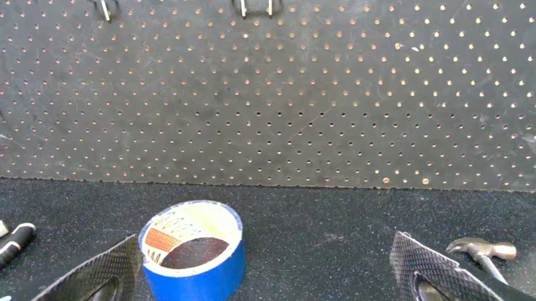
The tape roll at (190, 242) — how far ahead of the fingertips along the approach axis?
It's 14.1 centimeters.
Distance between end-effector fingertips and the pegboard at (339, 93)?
25.9 centimeters.
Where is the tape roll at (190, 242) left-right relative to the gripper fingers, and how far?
I'd say 8.5 centimeters left.
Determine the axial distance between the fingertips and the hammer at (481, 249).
Still 12.0 centimeters.
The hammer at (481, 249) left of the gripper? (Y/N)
N.
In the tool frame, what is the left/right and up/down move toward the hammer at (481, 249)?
Shift 20.7 centimeters right and 13.5 centimeters down.
